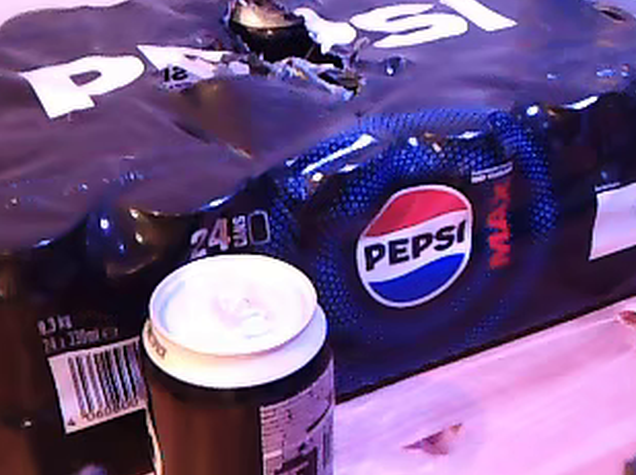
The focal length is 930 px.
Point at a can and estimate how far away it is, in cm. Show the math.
Position in the image: (237, 354)
Endpoints: (151, 432), (331, 414)
Apparent size = sqrt((331 - 151)^2 + (432 - 414)^2) = 181 px
Actual size ≈ 5.9 cm
Distance = focal length * actual size / apparent size = 930 * 5.9 / 181 = 30.3 cm
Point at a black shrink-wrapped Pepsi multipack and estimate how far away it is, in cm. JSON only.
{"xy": [470, 149], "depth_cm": 40.0}
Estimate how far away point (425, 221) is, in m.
0.401
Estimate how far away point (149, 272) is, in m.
0.344
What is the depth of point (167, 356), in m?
0.288
